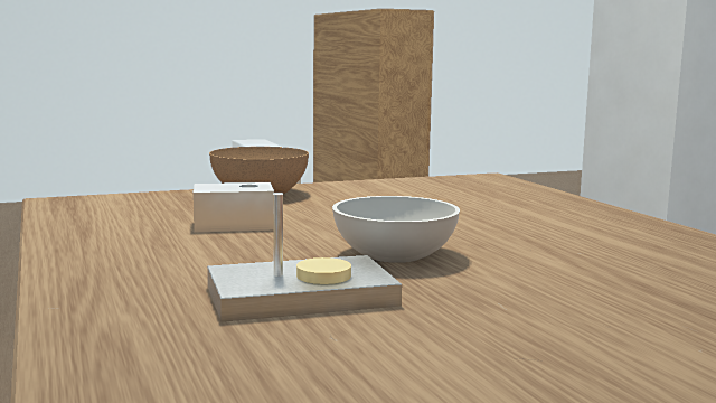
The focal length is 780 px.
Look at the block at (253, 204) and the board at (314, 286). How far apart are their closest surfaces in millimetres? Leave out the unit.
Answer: 145
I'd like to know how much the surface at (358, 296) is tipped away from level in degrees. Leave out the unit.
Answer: 90
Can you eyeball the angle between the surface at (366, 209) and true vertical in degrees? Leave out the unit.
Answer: 16
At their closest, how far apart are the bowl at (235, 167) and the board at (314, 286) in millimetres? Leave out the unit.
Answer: 252
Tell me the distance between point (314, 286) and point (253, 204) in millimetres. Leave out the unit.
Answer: 207
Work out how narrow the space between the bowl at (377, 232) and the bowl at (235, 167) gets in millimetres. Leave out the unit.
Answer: 165
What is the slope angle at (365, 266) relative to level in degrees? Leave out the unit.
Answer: 0
